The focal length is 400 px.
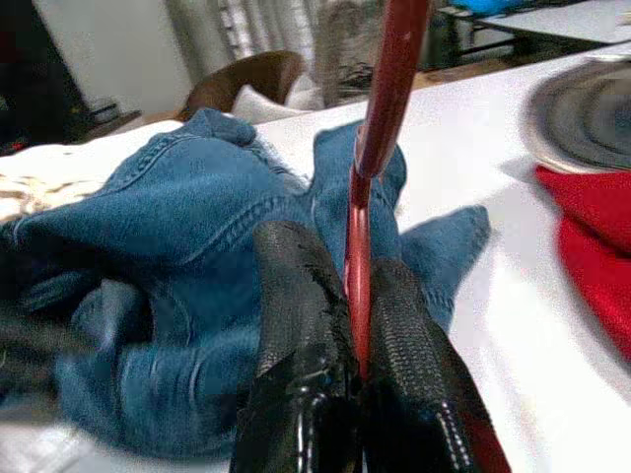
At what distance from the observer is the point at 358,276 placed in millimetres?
77

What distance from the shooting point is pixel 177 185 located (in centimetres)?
19.8

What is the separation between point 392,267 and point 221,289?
121 mm

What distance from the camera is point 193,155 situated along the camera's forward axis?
24.1cm

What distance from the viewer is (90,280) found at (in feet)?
0.649

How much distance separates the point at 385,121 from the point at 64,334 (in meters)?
0.171

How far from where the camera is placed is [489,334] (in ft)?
0.717

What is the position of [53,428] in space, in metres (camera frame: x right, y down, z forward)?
(-0.149, 0.111, 0.224)

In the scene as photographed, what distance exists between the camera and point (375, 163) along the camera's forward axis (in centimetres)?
7.3

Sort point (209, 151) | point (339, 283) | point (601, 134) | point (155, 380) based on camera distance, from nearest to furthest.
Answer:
point (339, 283), point (155, 380), point (209, 151), point (601, 134)

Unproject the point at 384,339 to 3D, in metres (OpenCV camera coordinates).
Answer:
(0.011, 0.018, 0.066)

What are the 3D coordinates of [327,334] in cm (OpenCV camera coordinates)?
(0.2, 1.6, 6.1)

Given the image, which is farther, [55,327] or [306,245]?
[55,327]

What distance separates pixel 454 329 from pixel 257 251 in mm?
177

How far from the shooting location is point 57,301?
19.0cm

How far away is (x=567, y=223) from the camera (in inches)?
10.87

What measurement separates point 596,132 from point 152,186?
353mm

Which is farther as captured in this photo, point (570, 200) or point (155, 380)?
point (570, 200)

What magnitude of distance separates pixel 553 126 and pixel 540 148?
0.069 feet

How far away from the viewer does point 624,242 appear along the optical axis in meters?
0.229

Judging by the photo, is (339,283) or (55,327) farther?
(55,327)

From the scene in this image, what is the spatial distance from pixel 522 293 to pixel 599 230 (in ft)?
0.216

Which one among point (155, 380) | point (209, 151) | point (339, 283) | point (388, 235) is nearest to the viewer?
point (339, 283)
